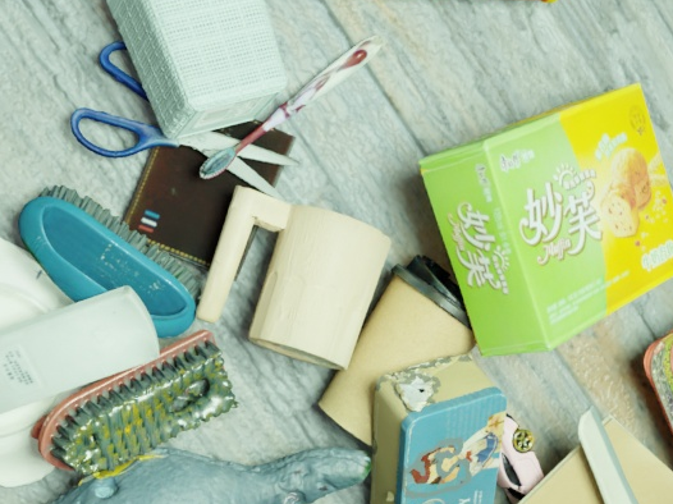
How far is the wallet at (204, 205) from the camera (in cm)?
88.8
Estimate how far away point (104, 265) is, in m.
0.814
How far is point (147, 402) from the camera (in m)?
0.820
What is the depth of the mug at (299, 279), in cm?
87.2
